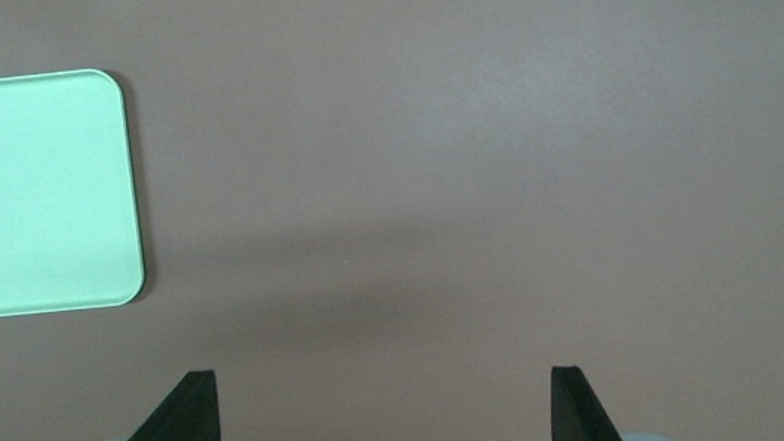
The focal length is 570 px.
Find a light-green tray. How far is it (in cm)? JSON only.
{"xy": [43, 198], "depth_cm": 63.6}
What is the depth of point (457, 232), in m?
0.629
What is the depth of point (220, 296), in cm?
63.9
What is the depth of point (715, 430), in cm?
62.9
